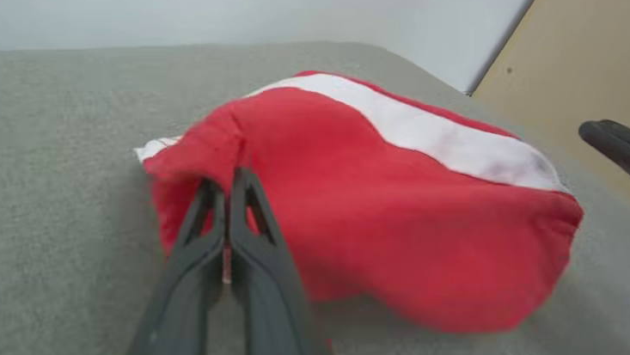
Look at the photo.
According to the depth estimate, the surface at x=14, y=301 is 0.13 m from the camera.
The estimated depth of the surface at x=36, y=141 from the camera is 0.19 m.
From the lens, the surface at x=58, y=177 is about 0.18 m away.
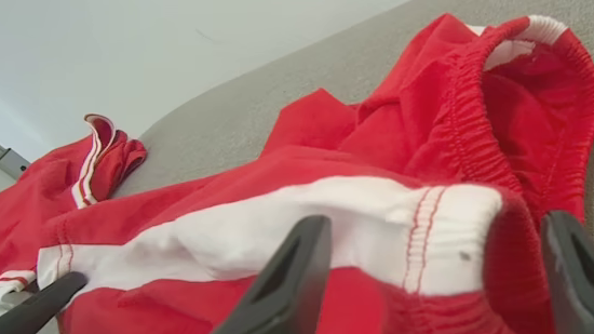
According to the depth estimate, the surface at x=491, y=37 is 0.19 m from the camera.
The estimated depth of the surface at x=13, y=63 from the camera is 1.09 m.
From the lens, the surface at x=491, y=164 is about 0.16 m away.
